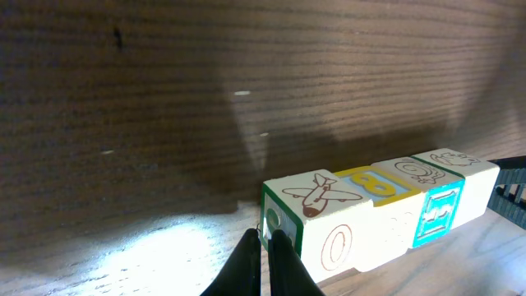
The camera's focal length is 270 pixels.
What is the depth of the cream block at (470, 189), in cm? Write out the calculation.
True span ≈ 3.6 cm
Edges: (448, 149), (483, 211)
Span in pixels = sqrt((483 - 448)^2 + (211 - 149)^2) = 71 px
Depth = focal length * true span / span in pixels = 270 * 3.6 / 71 = 13.7 cm
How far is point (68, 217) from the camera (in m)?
0.078
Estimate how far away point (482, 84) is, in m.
0.162
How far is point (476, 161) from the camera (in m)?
0.134
